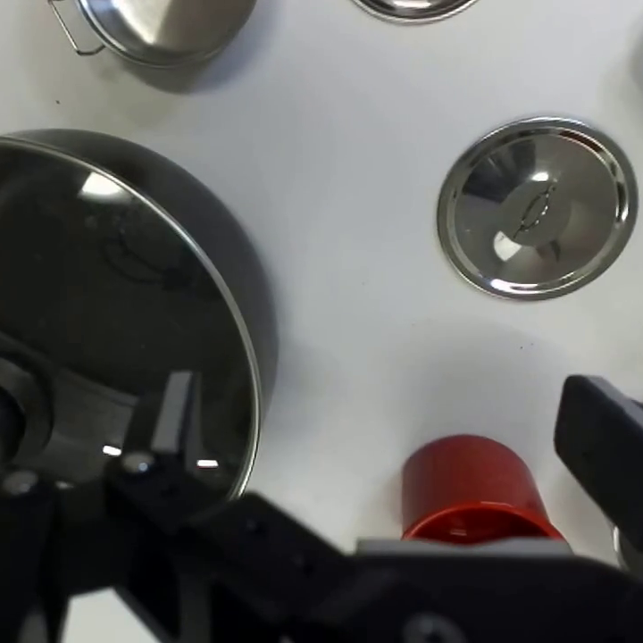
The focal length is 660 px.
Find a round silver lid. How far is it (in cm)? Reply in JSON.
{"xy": [540, 188], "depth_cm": 35.4}
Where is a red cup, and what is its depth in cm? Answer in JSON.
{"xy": [472, 501], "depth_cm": 33.7}
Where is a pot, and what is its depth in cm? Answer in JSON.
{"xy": [36, 275], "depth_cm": 42.4}
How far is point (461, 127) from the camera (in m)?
0.35
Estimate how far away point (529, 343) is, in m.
0.39
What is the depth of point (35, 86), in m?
0.40
